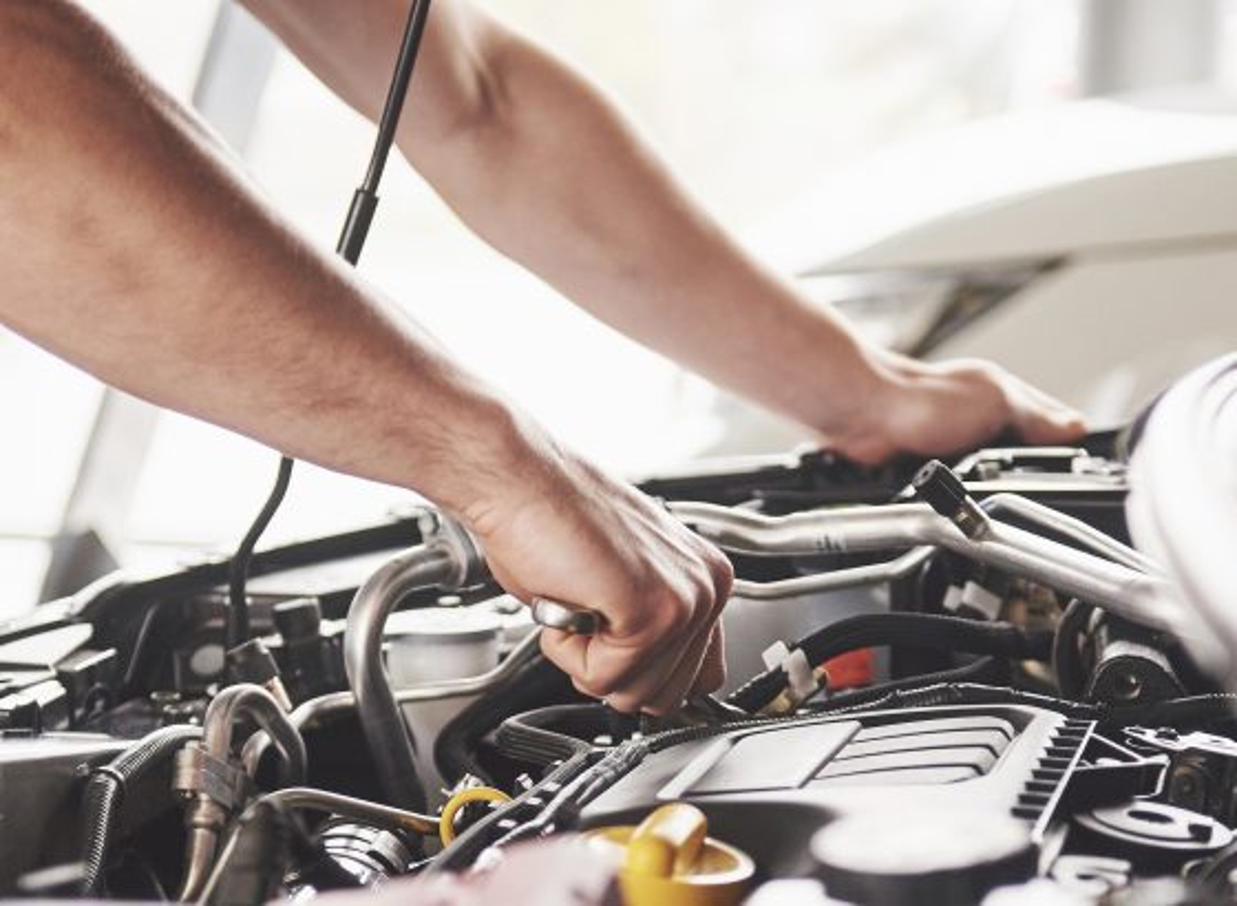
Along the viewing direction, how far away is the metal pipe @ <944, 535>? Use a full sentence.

In this image, the depth of the metal pipe @ <944, 535> is roughly 133 cm.

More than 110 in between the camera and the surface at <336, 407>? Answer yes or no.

no

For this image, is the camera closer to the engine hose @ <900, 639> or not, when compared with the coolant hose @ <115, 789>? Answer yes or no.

no

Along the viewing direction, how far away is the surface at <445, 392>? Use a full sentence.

The surface at <445, 392> appears at a camera distance of 118 cm.

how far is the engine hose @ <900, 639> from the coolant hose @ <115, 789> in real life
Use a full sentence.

The vector from the coolant hose @ <115, 789> to the engine hose @ <900, 639> has a length of 44 cm.

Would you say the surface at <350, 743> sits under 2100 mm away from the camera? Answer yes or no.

yes

